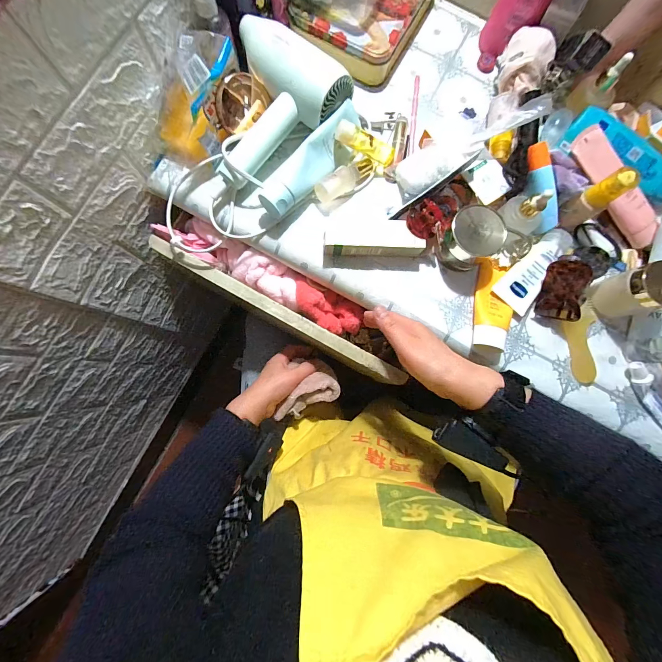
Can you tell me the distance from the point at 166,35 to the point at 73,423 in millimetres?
598

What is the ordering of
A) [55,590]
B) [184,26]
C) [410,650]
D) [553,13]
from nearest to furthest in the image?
[410,650], [184,26], [553,13], [55,590]

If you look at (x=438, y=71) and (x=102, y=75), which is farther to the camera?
(x=438, y=71)

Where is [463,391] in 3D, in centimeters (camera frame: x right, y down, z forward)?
(12.6, 5.7, 30.2)

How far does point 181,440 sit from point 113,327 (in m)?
0.579

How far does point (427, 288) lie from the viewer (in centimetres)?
42.7

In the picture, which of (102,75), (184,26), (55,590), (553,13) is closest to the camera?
(102,75)

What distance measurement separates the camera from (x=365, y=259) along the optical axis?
0.414 meters

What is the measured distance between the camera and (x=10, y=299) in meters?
0.347

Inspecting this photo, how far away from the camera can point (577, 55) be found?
1.259 ft

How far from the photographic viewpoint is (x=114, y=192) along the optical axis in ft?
1.312

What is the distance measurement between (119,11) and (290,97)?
6.92 inches

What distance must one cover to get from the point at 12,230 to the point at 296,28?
1.404ft

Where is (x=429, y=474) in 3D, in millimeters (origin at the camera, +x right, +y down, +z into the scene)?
(123, 179, 395)

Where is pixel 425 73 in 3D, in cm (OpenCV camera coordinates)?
(13.8, -37.8, 46.5)

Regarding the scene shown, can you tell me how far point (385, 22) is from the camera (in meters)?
0.417

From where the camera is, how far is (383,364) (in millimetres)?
438

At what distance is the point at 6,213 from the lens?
0.987 feet

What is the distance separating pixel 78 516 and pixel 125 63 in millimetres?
906

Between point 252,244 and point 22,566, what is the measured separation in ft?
2.599

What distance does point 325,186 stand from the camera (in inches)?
15.73

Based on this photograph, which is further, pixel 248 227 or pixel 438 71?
pixel 438 71
